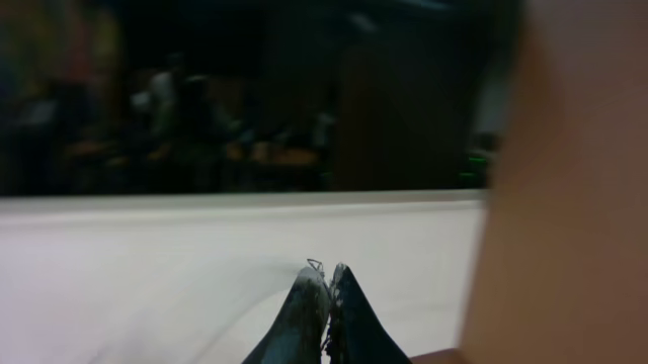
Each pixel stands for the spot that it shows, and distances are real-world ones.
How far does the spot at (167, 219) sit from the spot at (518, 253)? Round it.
64 cm
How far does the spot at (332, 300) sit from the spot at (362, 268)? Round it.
58 cm
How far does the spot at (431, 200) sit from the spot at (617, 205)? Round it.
27 cm
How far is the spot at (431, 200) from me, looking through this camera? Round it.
64 cm
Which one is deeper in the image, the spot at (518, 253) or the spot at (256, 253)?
The spot at (518, 253)
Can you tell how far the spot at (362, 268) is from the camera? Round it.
63 cm
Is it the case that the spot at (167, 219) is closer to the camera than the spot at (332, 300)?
No
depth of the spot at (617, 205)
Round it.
49 cm
